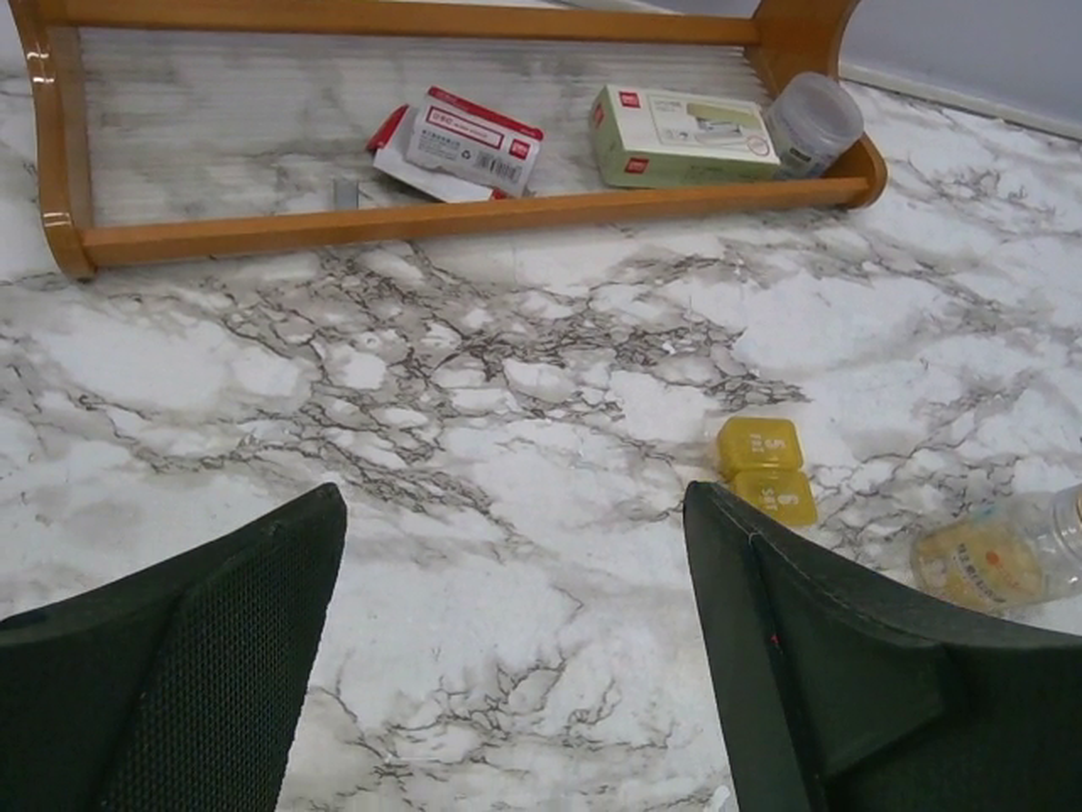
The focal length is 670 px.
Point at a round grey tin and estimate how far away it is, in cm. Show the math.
Location: (814, 122)
Edges: (776, 96), (835, 159)
Size in pixels = √((835 - 776)² + (159 - 96)²) = 86 px
Physical size ≈ 5.8 cm
Depth = focal length · physical size / size in pixels = 670 · 5.8 / 86 = 45.2 cm
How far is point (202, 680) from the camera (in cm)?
8.6
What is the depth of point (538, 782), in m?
0.266
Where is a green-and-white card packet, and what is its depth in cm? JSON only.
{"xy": [685, 136], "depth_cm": 41.0}
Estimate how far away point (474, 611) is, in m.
0.290
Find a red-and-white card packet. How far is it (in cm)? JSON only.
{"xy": [474, 139], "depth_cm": 35.9}
